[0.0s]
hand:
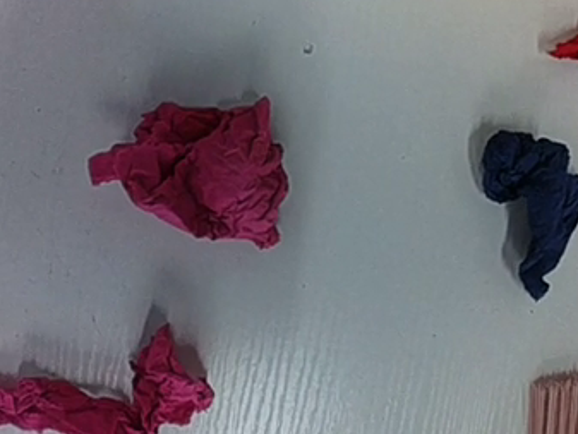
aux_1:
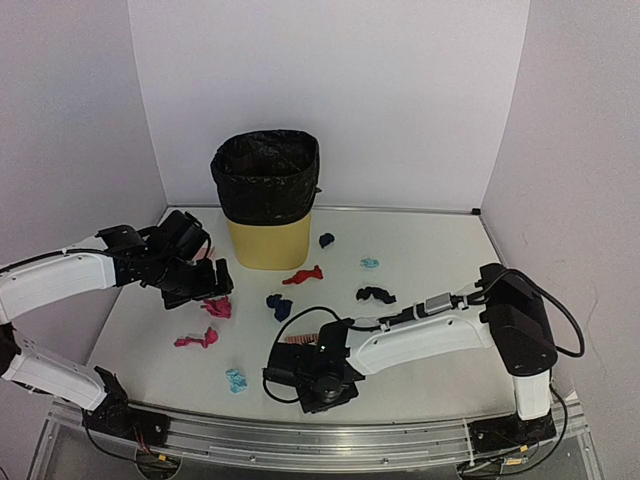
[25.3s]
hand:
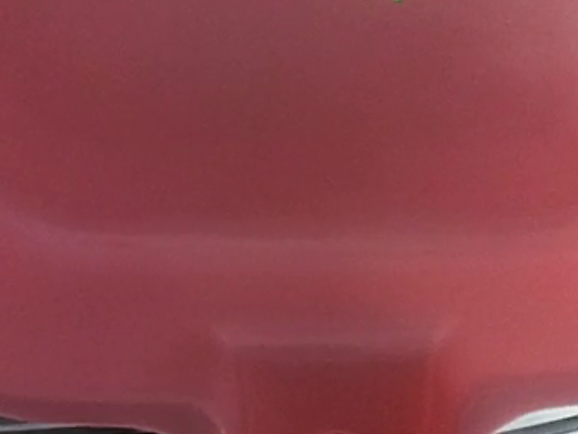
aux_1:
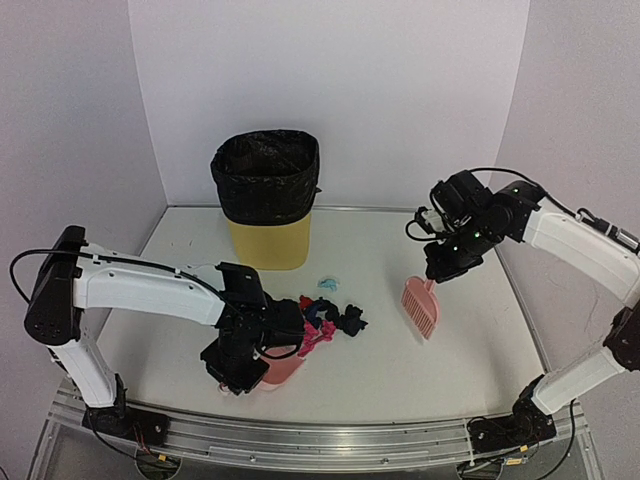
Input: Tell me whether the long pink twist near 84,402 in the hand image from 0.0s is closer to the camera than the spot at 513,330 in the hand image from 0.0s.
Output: yes
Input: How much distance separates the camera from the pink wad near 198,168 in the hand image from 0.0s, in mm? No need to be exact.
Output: The camera is 210 millimeters from the pink wad near 198,168 in the hand image from 0.0s.
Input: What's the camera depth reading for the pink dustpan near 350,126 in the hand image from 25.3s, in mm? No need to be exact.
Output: The depth is 79 millimeters.
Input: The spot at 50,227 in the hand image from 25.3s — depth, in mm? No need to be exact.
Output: Looks like 92 millimeters.
